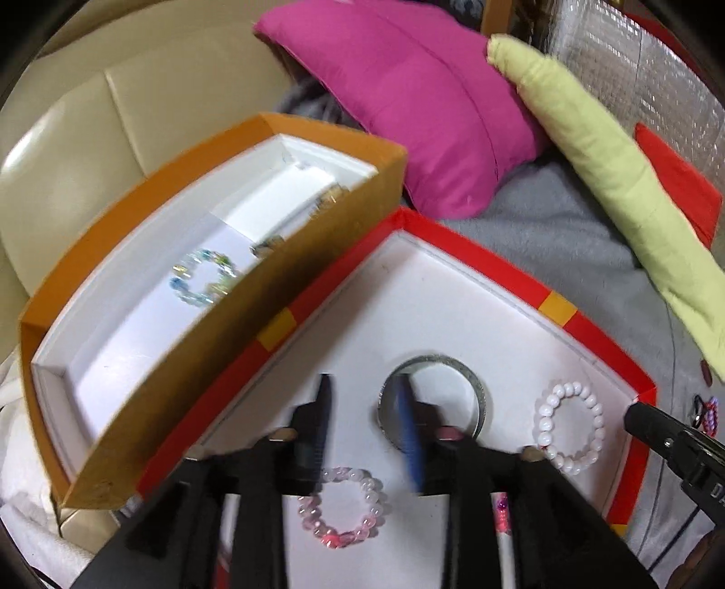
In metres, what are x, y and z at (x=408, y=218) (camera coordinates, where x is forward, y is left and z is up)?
(0.199, -0.035, 0.070)

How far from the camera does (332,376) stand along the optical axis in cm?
16.1

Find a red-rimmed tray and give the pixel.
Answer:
[493, 271]

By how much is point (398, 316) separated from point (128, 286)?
0.230 metres

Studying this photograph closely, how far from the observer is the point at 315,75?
0.743ft

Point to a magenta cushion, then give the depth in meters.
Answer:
(408, 104), 0.209 meters

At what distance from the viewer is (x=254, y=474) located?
6.1 cm

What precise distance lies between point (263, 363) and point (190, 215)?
0.529 feet

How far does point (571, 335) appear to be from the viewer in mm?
165

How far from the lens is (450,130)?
0.216m

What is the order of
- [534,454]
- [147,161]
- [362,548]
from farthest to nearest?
[147,161]
[362,548]
[534,454]

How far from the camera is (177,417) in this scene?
0.127 meters

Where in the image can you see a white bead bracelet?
(568, 426)

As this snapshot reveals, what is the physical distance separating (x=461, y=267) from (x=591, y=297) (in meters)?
0.150

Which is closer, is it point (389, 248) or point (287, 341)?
point (287, 341)

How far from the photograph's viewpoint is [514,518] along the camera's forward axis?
0.165ft

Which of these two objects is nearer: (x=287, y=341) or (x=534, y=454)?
(x=534, y=454)

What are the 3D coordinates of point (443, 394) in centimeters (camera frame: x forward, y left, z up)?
(15.3, -4.8, -4.9)

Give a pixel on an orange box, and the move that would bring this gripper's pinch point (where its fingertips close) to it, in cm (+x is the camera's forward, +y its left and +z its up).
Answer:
(290, 267), offset (2.8, 4.2, 6.0)

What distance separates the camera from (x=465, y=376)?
157 mm

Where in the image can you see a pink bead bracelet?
[344,507]

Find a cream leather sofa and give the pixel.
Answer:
(91, 113)

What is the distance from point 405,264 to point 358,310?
0.173 ft
